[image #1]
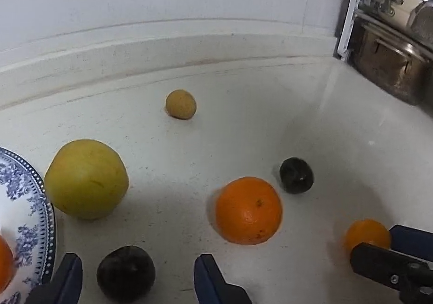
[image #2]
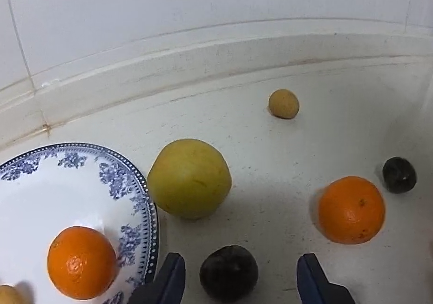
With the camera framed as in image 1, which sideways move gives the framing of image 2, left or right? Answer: Left.
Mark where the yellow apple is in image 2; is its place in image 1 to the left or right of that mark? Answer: Left.
